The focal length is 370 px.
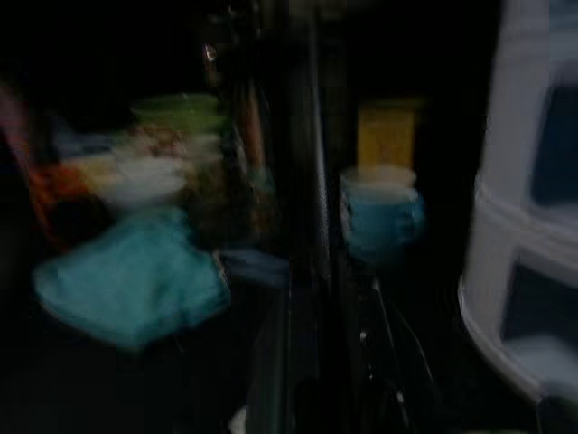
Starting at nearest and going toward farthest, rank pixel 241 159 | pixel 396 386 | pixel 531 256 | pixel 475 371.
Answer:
pixel 396 386 → pixel 531 256 → pixel 475 371 → pixel 241 159

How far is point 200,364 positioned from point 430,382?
0.838ft

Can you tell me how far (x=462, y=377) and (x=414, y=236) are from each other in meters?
0.160

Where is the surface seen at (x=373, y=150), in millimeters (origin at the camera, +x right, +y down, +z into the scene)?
(99, -79, 453)

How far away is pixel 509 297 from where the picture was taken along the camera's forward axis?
9.34 inches

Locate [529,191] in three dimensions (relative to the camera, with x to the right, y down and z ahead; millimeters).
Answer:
(135, -13, 208)

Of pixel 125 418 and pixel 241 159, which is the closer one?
pixel 125 418

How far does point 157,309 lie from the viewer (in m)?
0.325

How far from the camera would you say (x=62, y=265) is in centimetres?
40.9

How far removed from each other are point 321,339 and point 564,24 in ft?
0.635

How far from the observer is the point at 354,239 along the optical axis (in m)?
0.401

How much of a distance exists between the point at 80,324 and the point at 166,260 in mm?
98

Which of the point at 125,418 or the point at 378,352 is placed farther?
the point at 125,418

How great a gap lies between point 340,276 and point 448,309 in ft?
0.878

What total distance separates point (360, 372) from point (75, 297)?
0.367m

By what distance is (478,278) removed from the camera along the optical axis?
10.55 inches

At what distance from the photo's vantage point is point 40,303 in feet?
1.194

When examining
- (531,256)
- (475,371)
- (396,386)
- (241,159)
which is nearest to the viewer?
(396,386)

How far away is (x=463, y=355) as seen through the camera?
0.270 m

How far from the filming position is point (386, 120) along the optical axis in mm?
441

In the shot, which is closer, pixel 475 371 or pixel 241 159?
pixel 475 371

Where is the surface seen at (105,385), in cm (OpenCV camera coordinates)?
(-14.0, 12.7, 27.1)

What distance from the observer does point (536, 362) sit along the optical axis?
23.2cm
